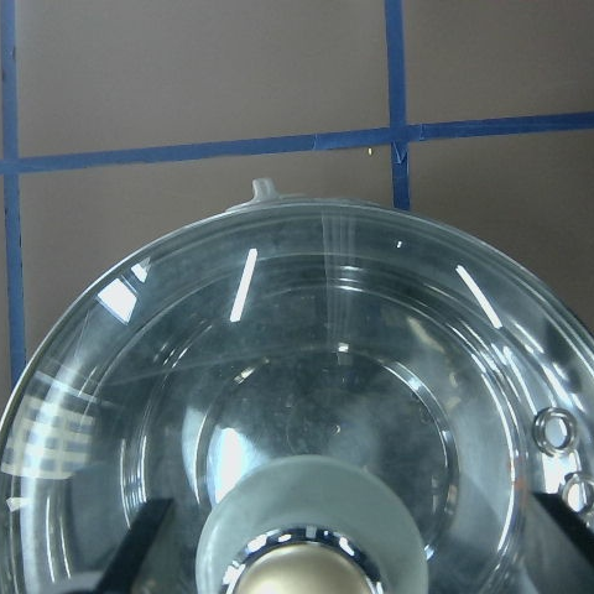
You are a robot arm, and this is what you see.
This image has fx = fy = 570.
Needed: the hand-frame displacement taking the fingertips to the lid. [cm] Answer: Left by 1.7 centimeters, up by 1.4 centimeters, forward by 12.2 centimeters
